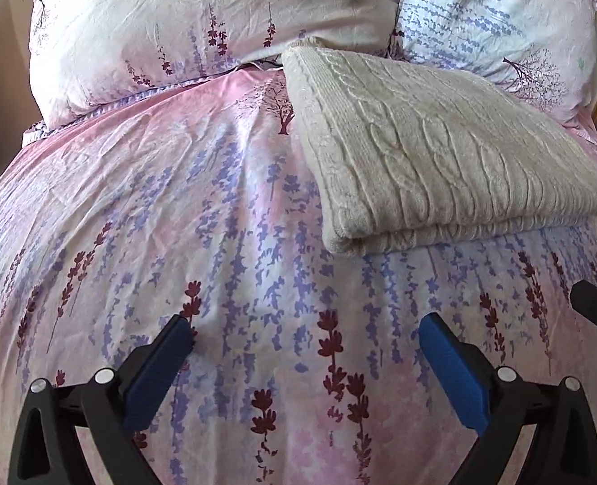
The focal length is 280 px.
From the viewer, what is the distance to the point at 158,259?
13.7 cm

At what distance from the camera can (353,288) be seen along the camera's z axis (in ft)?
0.391

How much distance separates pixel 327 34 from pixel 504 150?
9.12 inches

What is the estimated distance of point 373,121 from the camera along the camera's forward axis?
124mm

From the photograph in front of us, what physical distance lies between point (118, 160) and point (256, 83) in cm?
15.9

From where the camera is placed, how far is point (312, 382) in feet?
0.313

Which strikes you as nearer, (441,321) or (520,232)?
(441,321)

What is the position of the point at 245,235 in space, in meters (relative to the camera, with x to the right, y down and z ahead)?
(-0.029, -0.004, 0.146)

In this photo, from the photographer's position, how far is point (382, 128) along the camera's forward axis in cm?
12.2

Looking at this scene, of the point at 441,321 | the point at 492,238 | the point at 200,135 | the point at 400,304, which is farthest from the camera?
the point at 200,135

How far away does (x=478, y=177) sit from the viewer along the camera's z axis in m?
0.114

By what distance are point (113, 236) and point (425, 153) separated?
0.186 meters

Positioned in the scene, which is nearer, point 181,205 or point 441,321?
point 441,321

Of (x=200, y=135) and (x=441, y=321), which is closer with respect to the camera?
(x=441, y=321)

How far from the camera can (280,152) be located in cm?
17.5

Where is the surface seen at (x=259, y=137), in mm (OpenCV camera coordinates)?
(-28, -75, 187)

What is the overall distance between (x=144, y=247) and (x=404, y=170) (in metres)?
0.144

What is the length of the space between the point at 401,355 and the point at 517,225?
0.115 metres

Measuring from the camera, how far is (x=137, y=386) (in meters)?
0.063

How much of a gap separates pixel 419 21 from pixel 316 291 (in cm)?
33.4

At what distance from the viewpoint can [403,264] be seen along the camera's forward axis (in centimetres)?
13.1

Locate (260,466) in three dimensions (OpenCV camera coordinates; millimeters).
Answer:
(-15, 85, 79)

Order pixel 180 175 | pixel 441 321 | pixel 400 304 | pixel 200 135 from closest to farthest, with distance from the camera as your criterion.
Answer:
pixel 441 321, pixel 400 304, pixel 180 175, pixel 200 135
